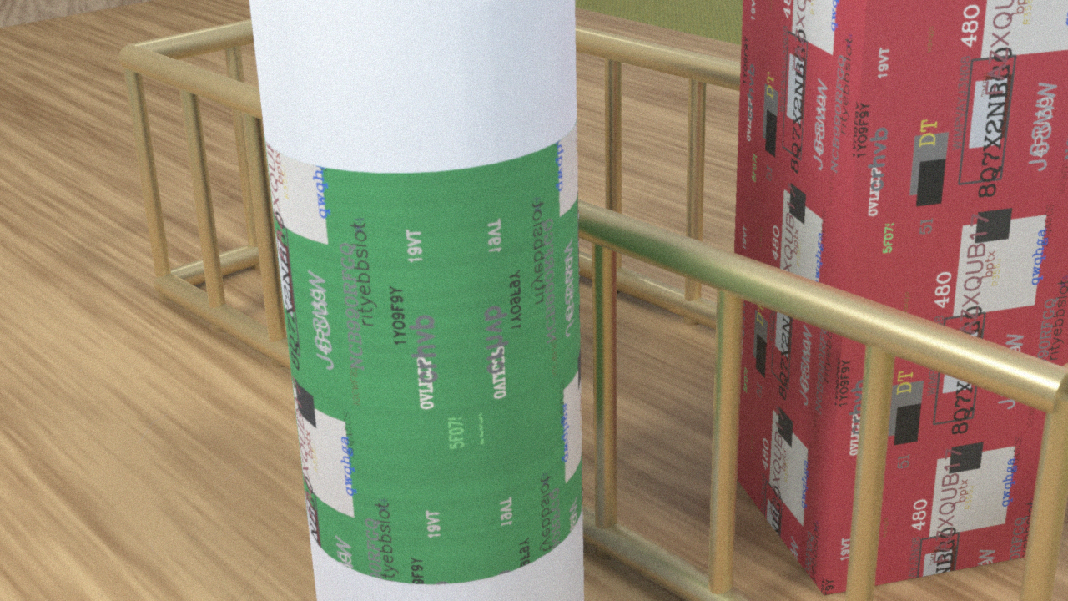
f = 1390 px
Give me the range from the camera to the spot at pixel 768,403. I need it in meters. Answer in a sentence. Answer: The estimated depth of the spot at pixel 768,403 from the camera is 0.431 m.
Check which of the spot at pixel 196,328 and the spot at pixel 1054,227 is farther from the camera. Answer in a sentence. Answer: When the spot at pixel 196,328 and the spot at pixel 1054,227 are compared by camera distance, the farther is the spot at pixel 196,328.
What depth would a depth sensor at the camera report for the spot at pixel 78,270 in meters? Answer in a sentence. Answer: From the lens, the spot at pixel 78,270 is about 0.649 m away.
